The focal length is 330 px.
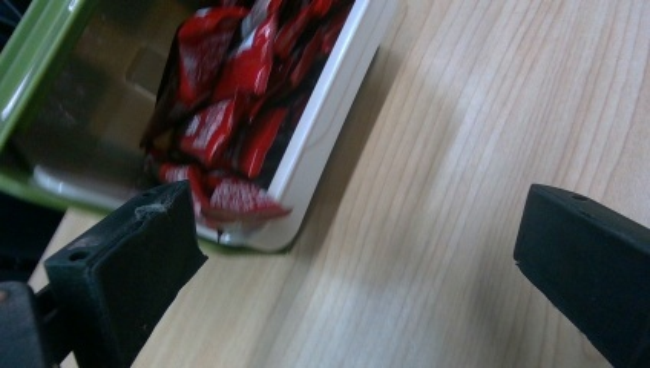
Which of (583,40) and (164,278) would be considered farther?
(583,40)

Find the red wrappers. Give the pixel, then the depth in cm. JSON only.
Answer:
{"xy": [230, 115], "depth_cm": 13.5}

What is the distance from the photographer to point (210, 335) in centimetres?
20.5

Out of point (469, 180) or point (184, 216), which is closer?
point (184, 216)

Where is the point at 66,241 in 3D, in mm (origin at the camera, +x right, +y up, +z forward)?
(-291, -64, 371)

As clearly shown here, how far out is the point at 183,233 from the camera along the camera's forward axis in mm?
81

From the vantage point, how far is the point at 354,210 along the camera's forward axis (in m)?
0.18

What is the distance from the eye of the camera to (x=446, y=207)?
5.91 inches

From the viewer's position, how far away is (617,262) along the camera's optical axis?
0.209ft

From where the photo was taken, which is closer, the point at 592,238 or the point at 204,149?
the point at 592,238

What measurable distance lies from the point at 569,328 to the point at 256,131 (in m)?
0.14

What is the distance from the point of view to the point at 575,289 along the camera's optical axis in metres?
0.07

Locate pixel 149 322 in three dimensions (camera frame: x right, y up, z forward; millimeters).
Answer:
(-37, -29, 69)

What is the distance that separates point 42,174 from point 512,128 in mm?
171

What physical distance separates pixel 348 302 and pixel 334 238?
3.4cm

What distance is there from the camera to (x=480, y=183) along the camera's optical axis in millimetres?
145

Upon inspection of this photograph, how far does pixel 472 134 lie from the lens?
0.15 metres

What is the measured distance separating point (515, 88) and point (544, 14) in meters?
0.04
